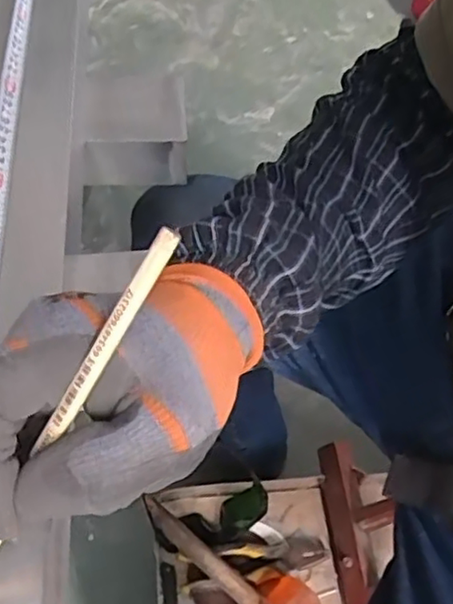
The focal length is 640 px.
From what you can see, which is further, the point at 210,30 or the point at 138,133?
the point at 210,30

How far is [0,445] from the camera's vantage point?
0.21m

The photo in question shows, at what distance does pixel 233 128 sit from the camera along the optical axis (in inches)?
59.19

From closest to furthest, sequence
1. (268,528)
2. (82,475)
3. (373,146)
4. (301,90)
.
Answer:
(82,475) < (373,146) < (268,528) < (301,90)

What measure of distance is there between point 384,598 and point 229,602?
1.240ft

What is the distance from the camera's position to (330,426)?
2.931ft

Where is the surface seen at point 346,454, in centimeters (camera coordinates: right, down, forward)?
(16.4, 20.9, 87.7)

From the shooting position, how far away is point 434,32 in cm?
35.7

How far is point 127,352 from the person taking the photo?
23.4 centimetres

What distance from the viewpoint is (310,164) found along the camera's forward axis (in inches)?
14.00

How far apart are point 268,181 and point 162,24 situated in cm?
159.7

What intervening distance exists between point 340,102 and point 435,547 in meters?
0.30

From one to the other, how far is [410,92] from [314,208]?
0.10m

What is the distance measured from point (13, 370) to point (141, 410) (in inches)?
1.84

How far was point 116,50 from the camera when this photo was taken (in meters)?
1.66

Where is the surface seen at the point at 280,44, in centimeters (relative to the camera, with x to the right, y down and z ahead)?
(14.6, -69.7, 175.2)

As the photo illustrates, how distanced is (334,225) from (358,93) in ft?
0.30

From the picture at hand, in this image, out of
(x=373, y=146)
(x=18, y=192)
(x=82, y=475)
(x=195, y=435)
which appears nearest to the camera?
(x=82, y=475)

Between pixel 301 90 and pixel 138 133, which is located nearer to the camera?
pixel 138 133

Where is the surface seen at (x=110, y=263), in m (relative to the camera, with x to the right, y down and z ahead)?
(-0.083, -0.027, 0.459)

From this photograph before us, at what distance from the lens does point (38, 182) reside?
1.349ft

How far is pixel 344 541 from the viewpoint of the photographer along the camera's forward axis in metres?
0.82

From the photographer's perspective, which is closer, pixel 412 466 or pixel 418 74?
pixel 418 74
